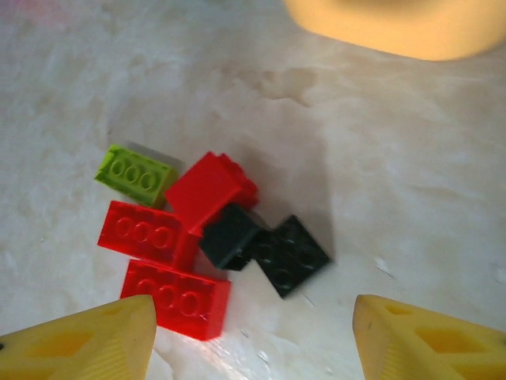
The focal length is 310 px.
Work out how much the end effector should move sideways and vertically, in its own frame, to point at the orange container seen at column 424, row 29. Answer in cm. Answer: To line the gripper up with the orange container seen at column 424, row 29 in its own frame, it should move 8.1 cm to the right and 7.9 cm up.
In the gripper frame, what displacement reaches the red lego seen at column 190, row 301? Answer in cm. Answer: The fingertips will meet the red lego seen at column 190, row 301 after a gripper-frame move of 3.5 cm to the left, 5.7 cm down and 6.1 cm forward.
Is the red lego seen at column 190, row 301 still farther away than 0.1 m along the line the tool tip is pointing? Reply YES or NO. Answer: NO
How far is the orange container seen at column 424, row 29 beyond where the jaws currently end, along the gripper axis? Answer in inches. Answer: Around 3.8 in to go.
